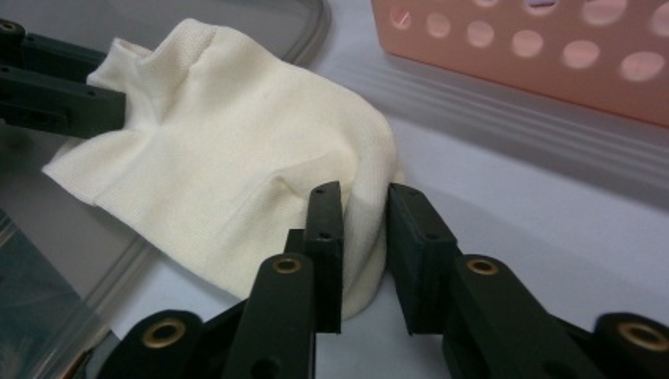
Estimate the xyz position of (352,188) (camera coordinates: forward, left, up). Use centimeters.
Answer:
(9.4, -0.5, 0.0)

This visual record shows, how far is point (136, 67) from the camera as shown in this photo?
0.419 ft

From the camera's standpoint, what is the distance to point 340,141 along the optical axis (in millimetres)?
108

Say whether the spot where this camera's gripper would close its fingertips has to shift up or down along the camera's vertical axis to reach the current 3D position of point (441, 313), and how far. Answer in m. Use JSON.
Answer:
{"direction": "down", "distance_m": 0.019}

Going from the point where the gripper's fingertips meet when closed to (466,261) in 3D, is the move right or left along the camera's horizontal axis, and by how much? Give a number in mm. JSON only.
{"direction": "right", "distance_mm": 17}

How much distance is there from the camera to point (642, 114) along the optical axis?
4.14 inches

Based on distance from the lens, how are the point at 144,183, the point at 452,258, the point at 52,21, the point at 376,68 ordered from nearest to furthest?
the point at 452,258 → the point at 144,183 → the point at 376,68 → the point at 52,21

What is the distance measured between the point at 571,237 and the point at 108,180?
154 millimetres

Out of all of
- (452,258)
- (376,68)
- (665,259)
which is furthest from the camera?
(376,68)

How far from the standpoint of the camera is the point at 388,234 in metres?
0.092

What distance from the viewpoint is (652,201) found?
0.100 meters

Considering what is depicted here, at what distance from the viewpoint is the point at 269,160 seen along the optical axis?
0.115 meters

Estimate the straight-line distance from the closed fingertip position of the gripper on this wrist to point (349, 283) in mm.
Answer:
28

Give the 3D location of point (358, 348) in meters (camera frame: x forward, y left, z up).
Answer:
(0.099, -0.008, -0.046)

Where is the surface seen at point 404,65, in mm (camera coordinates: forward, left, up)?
(145, -31, 53)

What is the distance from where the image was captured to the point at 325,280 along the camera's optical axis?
0.073 metres

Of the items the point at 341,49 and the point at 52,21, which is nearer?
the point at 341,49

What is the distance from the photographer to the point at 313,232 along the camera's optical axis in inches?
2.87

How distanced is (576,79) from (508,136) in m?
0.025

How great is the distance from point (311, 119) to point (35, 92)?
10.8cm

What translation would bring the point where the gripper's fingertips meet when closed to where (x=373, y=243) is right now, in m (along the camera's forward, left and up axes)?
(-0.021, -0.002, -0.006)

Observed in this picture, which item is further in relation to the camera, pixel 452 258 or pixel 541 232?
pixel 541 232

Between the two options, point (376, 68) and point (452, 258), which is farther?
point (376, 68)

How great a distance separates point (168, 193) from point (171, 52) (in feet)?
0.173

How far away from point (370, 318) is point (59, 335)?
0.113m

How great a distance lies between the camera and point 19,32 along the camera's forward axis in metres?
0.147

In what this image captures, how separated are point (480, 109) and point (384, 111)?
0.118 ft
